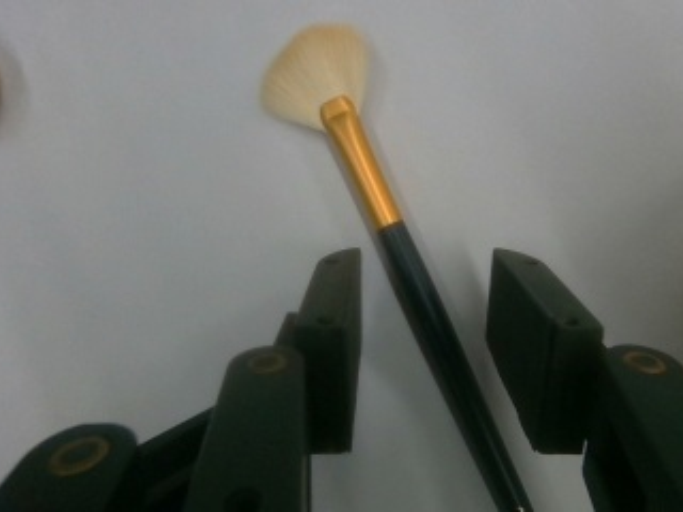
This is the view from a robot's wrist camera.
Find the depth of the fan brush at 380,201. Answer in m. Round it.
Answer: 0.12
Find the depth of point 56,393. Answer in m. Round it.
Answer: 0.12
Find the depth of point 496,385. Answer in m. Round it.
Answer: 0.12
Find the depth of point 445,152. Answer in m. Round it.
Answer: 0.12
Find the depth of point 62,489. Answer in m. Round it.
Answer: 0.05
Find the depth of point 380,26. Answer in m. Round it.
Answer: 0.13
